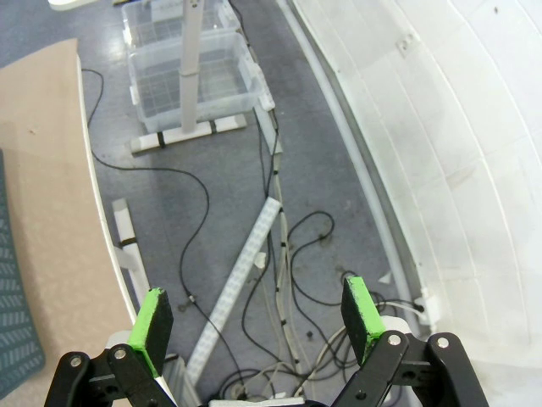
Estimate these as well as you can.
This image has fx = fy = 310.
[INFO] nearest to cam (point (277, 181)|point (468, 32)): point (468, 32)
[INFO] closer to camera (point (367, 162) vs point (270, 367)): point (270, 367)
[INFO] depth reading for point (300, 213): 1.28m
[INFO] point (434, 253) depth (from camera): 1.15m
[INFO] 3D distance between point (300, 213) and point (367, 162): 0.41m
